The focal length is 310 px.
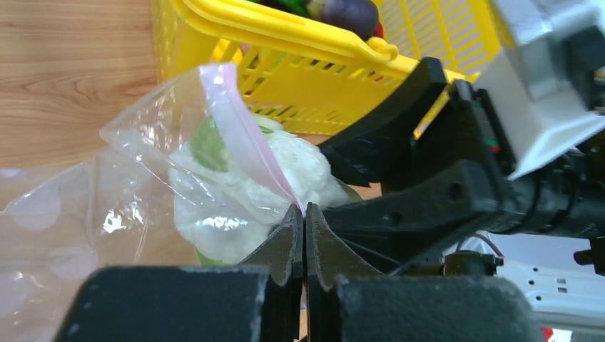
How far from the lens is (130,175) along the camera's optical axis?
28.4 centimetres

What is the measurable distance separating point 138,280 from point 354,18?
1.573ft

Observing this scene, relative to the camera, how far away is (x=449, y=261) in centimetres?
44.1

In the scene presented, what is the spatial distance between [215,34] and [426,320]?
186 millimetres

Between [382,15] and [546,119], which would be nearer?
[546,119]

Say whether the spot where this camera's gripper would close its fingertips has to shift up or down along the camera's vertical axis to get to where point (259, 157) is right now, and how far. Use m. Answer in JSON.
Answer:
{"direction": "up", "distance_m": 0.026}

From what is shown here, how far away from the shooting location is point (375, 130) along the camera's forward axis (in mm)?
180

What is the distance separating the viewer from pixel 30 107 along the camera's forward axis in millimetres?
298

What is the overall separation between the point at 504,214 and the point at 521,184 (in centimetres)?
4.9

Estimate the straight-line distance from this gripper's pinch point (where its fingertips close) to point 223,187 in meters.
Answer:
0.050

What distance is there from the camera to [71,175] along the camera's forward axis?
0.935 feet

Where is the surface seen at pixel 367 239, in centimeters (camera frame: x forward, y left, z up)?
(16.4, -3.2, -3.5)

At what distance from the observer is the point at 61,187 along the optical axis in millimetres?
281

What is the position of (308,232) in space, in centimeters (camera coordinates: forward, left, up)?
(10.7, 0.0, -2.0)

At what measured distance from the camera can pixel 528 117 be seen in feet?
0.408

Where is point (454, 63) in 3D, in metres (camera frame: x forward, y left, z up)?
(0.476, -0.228, 0.173)

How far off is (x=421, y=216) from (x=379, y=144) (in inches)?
2.58

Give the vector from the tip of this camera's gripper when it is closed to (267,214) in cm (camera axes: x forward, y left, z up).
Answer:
(1.3, 2.0, -0.4)

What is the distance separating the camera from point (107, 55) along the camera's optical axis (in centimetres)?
35.0

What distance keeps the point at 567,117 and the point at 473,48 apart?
401 millimetres

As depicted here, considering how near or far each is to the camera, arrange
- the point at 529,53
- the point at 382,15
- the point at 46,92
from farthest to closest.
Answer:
1. the point at 382,15
2. the point at 46,92
3. the point at 529,53

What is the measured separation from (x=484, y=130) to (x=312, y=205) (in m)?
0.084

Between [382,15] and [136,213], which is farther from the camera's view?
[382,15]

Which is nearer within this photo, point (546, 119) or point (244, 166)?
point (546, 119)

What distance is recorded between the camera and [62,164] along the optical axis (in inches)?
11.81

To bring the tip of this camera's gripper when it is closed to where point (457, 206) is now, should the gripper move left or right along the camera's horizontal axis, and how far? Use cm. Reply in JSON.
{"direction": "right", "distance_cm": 6.1}

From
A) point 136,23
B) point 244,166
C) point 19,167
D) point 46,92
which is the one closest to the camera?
point 244,166
